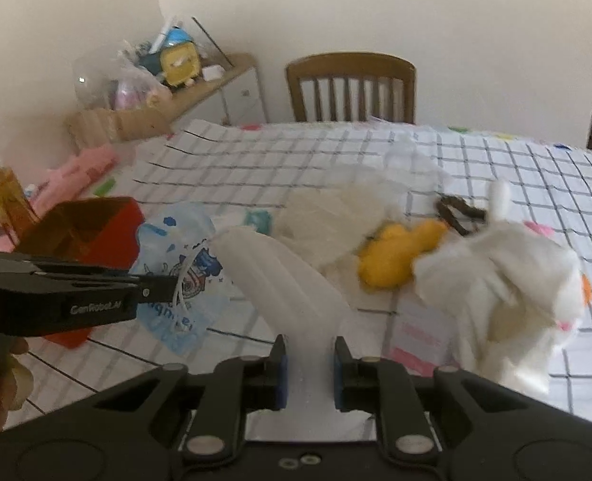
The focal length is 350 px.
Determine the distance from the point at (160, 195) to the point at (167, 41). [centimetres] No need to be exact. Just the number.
87
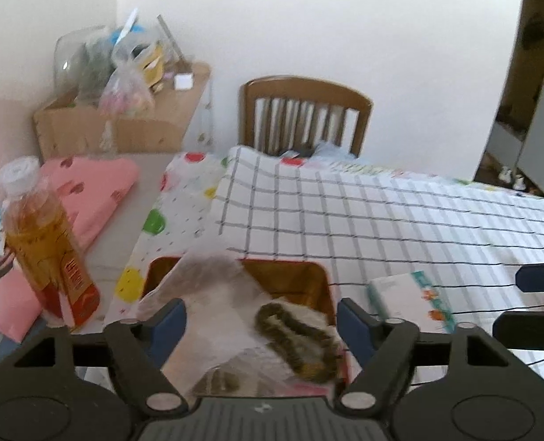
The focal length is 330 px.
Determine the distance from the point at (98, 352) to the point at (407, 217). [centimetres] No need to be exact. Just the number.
53
